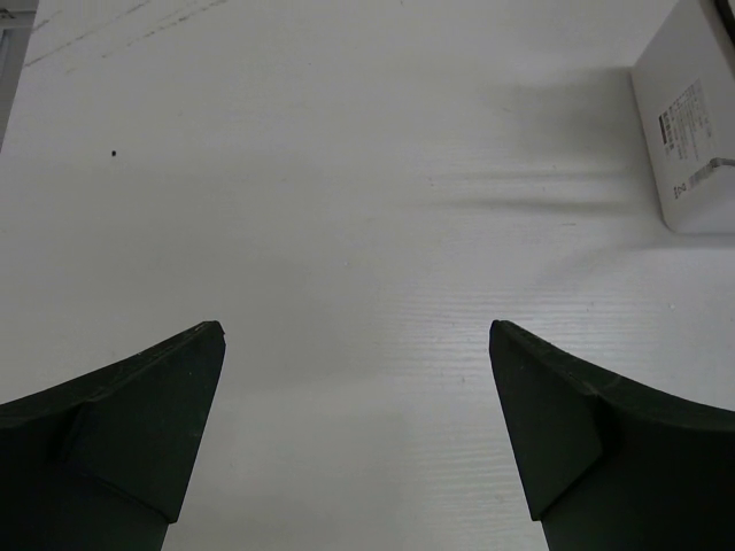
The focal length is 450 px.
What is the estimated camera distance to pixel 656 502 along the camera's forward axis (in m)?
0.065

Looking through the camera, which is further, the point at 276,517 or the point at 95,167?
the point at 95,167

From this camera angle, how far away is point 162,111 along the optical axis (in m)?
0.327

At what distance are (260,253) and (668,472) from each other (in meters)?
0.263

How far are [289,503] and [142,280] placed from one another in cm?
16.5

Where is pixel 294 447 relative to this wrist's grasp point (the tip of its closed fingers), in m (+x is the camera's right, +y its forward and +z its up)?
(-0.038, 0.108, -0.079)

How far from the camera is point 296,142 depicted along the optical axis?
32.0 cm

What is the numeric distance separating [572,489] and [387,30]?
35.6cm

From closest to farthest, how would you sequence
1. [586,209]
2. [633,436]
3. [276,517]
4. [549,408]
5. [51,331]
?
[633,436], [549,408], [276,517], [51,331], [586,209]

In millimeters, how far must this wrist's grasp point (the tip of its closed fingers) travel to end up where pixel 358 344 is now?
129

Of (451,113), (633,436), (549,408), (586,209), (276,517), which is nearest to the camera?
(633,436)

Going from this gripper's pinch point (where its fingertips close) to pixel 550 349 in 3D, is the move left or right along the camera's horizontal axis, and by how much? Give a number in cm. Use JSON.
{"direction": "right", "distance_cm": 5.1}

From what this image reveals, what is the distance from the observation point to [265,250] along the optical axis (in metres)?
0.294

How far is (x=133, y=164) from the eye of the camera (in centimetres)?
31.3

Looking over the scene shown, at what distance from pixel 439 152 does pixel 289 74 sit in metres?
0.129

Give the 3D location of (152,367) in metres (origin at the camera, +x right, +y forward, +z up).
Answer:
(-0.051, 0.104, -0.020)

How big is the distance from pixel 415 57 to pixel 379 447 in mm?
282

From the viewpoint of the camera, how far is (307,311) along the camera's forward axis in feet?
0.925

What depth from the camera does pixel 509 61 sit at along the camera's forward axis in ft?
1.127

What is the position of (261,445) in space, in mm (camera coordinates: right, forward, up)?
(-63, 258, -94)

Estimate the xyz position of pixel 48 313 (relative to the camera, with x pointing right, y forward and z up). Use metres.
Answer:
(-0.203, 0.280, -0.020)

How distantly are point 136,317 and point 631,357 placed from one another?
0.309m

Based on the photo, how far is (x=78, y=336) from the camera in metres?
0.276

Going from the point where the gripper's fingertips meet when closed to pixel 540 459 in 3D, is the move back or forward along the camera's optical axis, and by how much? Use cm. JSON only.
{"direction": "back", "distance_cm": 4.2}

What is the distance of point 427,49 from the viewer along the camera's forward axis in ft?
1.135

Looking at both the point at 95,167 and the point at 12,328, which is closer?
the point at 12,328

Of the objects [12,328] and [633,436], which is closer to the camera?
[633,436]
